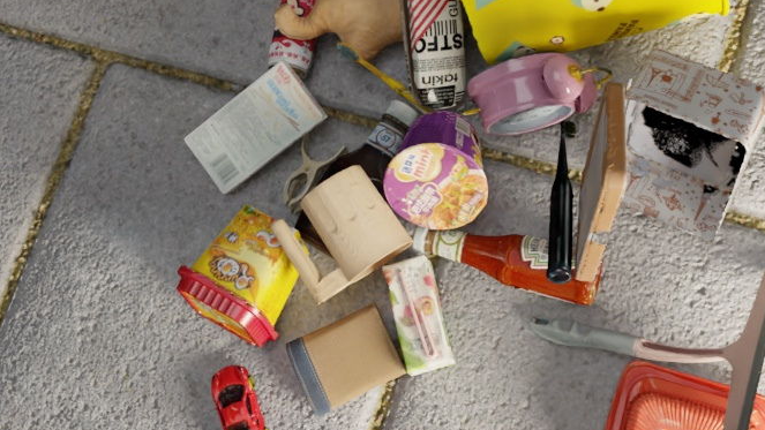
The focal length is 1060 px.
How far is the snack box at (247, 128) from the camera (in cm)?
125.2
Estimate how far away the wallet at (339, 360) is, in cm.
117.6
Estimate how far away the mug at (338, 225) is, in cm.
114.8
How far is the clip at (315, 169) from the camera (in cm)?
124.6
